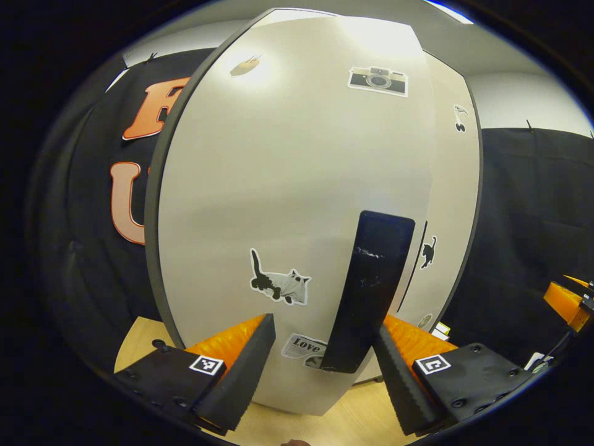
Straight-line distance, the spot at 242,358 to the spot at 236,348? Answer in centimetres. Leave out the unit.

1.3

How far back from the lens is the spot at 248,343? Answer in centimetres. Leave out the unit.

10.0

what's the real distance the spot at 244,354 to the spot at 234,355
Answer in centimetres. Leave out the unit.

0.6

In this image, is the spot at 215,355 over 13 cm away from the camera? (yes/no)

no

What's the length of the vector from the spot at 215,355 to the spot at 248,343? Answer in centimetres. Leave out the unit.

2.5

what depth is the spot at 244,354 at
Answer in centimetres. Leave out the unit.

8.7

How far is the spot at 234,355 from where the picture was taken? Answer in centimetres. Leave out the unit.

8.4

